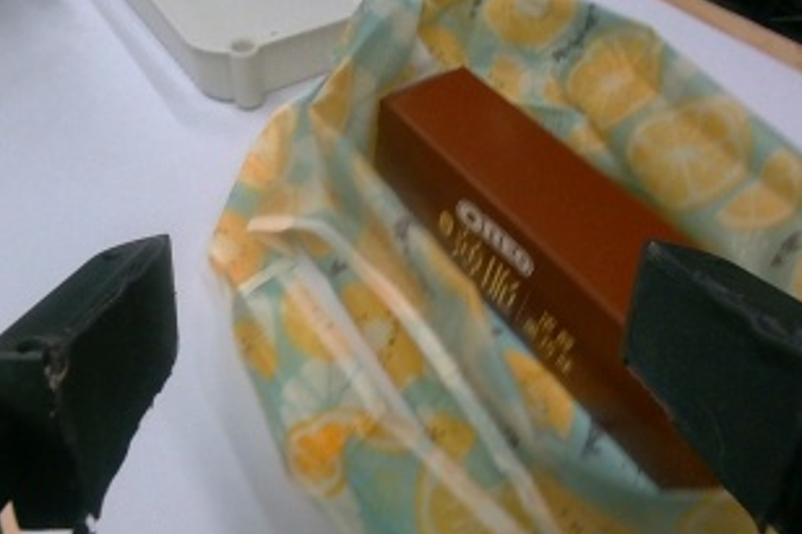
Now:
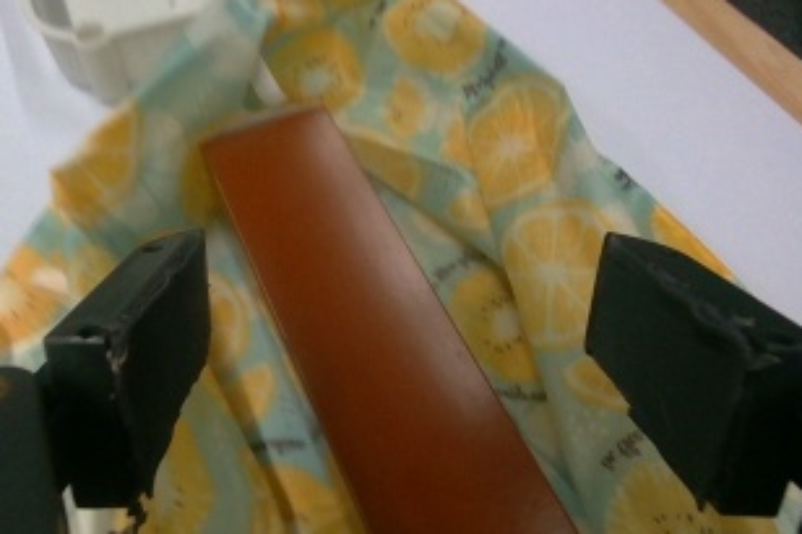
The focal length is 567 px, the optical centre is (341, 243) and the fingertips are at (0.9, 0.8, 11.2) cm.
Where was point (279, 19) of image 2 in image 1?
[423, 4]
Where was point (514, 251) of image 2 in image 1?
[640, 151]
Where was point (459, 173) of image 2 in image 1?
[569, 113]
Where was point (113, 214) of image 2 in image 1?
[337, 148]
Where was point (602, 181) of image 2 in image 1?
[704, 80]
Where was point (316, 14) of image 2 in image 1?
[434, 8]
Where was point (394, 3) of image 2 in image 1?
out of view
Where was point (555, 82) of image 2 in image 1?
[643, 24]
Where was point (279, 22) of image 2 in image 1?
[423, 6]
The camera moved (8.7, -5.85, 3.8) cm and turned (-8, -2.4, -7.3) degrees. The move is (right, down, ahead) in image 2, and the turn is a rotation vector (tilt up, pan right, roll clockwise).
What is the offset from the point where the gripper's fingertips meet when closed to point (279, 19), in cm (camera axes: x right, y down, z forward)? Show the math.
Match in image 1: (423, 4)
Lens distortion: small
Without the rotation = (423, 4) rotated by (8, 2.4, 7.3) degrees = (492, -83)
Parallax in x = 492 - 279 = 213 px
Pixels from centre = 492 - 341 = 151 px
Depth = (focal length * move right - pixels from centre * move ahead) / parallax = (567 * 8.7 - 151 * 3.8) / 213 = (4932.9 - 573.8) / 213 = 4359.1 / 213 = 20.5 cm
Right of the camera = (x - centre x) * depth / focal length = (279 - 341) * 20.5 / 567 = -2.2 cm
Down from the camera = (y - centre y) * depth / focal length = (19 - 243) * 20.5 / 567 = -8.1 cm
From the fingertips = (right, down, depth) - fingertips = (-2.2, -8.1, 20.5) - (0.9, 0.8, 11.2) = (-3.1, -8.9, 9.3) cm
Between the fingers? no
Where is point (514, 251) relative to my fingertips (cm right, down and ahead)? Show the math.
Match in image 1: (640, 151)
Lens distortion: small
Without the rotation = (640, 151) rotated by (8, 2.4, 7.3) degrees = (695, 107)
Parallax in x = 695 - 514 = 181 px
Pixels from centre = 695 - 341 = 354 px
Depth = (focal length * move right - pixels from centre * move ahead) / parallax = (567 * 8.7 - 354 * 3.8) / 181 = (4932.9 - 1345.2) / 181 = 3587.7 / 181 = 19.8 cm
Right of the camera = (x - centre x) * depth / focal length = (514 - 341) * 19.8 / 567 = 6.0 cm
Down from the camera = (y - centre y) * depth / focal length = (251 - 243) * 19.8 / 567 = 0.3 cm
From the fingertips = (right, down, depth) - fingertips = (6.0, 0.3, 19.8) - (0.9, 0.8, 11.2) = (5.1, -0.5, 8.6) cm
Between the fingers? no
